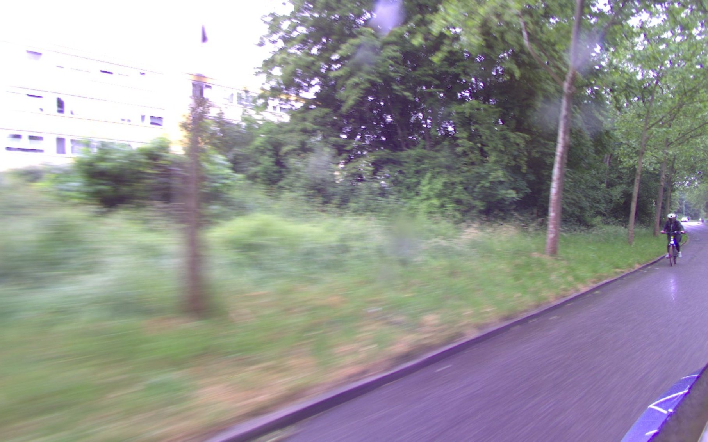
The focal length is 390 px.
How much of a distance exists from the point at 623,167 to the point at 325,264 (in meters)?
41.7

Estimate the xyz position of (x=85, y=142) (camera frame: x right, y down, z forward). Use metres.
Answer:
(-6.63, -1.85, 9.47)

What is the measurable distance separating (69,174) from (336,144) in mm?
10755

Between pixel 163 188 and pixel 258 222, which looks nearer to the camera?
pixel 258 222

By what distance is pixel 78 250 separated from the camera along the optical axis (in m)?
6.07

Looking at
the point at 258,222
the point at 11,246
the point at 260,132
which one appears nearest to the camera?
the point at 11,246

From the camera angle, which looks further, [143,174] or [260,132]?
[260,132]

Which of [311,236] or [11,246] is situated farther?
[311,236]

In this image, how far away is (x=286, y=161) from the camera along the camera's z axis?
17.1 m

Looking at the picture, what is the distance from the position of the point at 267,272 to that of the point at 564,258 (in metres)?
8.97

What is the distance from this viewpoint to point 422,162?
1751 centimetres

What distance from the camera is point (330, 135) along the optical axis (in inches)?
710

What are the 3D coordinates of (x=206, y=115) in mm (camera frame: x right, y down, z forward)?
(-1671, -1154, 4361)

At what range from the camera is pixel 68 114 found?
26040 mm

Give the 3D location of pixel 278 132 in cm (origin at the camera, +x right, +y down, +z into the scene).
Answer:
(-353, -399, 1801)

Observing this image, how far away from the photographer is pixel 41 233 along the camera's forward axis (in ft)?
19.6

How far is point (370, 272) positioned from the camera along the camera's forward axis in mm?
7774

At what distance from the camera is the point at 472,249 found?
10905 mm

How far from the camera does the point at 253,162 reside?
658 inches

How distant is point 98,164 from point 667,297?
505 inches

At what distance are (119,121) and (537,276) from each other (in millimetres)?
29895

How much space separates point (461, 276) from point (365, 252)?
2019 mm

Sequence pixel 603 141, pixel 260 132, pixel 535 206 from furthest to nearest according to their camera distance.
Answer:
1. pixel 603 141
2. pixel 535 206
3. pixel 260 132
